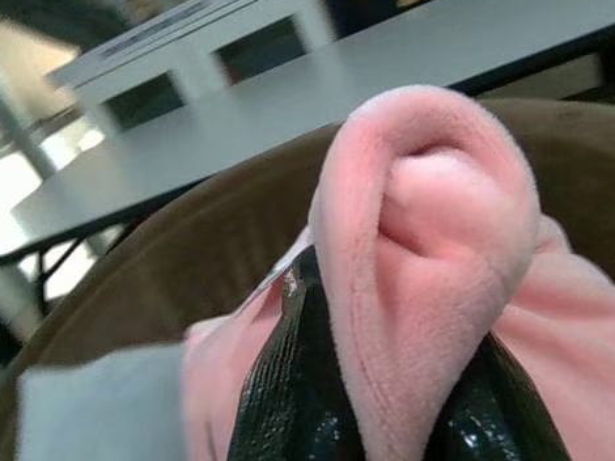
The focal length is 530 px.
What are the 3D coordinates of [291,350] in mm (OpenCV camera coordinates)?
(-2, 14, 61)

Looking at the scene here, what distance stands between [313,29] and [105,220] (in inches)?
27.06

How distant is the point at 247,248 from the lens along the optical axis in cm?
61.7

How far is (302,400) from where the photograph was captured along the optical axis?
57 millimetres

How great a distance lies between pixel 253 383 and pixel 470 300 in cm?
2.6

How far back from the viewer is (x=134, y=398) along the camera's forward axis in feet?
1.517

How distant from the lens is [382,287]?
0.062m

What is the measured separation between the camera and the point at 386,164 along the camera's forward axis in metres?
0.064

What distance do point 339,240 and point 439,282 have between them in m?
0.012

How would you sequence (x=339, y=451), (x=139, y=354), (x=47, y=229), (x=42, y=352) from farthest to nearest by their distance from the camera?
(x=47, y=229) → (x=42, y=352) → (x=139, y=354) → (x=339, y=451)

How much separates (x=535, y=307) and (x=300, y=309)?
80mm

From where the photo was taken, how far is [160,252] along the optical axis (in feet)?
2.134

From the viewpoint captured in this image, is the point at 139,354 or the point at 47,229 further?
the point at 47,229

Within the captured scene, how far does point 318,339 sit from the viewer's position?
0.201 feet

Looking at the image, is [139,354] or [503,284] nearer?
[503,284]

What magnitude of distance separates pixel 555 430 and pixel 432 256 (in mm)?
23

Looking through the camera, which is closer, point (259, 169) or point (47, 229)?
point (259, 169)

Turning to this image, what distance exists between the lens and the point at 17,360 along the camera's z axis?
62.2 cm

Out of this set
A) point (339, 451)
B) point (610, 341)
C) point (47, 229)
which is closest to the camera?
point (339, 451)

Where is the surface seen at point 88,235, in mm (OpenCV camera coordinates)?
(-341, 7, 837)

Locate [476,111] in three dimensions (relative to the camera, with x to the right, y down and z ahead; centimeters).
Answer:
(2.2, -1.5, 6.8)

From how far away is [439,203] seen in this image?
62 millimetres
